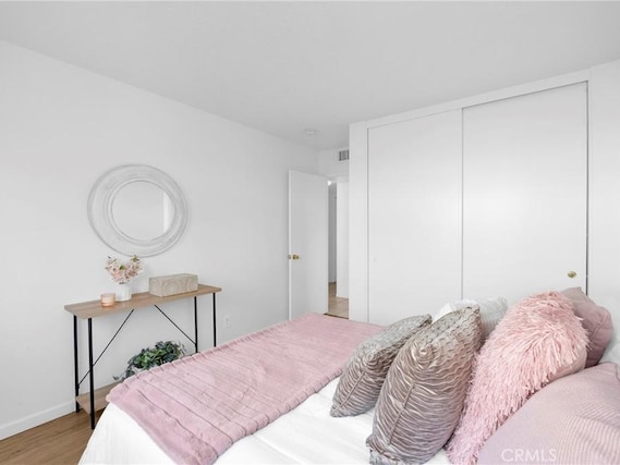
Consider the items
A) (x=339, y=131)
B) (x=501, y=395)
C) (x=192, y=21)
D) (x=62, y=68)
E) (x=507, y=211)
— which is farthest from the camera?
(x=339, y=131)

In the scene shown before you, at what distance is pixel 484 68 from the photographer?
7.47 ft

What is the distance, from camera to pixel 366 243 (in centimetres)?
342

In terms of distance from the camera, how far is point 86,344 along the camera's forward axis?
2308 mm

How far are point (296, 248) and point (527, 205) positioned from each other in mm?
2591

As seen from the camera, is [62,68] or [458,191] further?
[458,191]

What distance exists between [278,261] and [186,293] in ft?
5.05

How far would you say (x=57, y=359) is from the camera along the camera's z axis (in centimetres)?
220

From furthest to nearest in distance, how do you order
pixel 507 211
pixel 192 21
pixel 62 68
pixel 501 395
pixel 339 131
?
pixel 339 131
pixel 507 211
pixel 62 68
pixel 192 21
pixel 501 395

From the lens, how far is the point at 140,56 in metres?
2.11

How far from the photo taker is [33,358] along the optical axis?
6.87 ft

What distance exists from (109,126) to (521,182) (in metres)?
3.43

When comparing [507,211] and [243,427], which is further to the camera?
[507,211]

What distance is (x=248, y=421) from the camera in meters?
1.12

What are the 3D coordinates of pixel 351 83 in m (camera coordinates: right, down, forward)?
(0.34, -1.23, 2.50)

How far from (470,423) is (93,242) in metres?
2.64

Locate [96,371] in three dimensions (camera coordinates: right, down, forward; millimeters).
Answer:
(-1655, 1081, 2378)

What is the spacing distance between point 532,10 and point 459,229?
170cm

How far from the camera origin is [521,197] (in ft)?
8.43

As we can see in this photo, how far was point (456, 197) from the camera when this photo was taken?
2.87 m

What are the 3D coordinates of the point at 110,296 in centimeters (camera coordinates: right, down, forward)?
(-146, 47, 224)

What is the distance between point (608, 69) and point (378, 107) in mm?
1718

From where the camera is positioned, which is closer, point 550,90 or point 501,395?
point 501,395
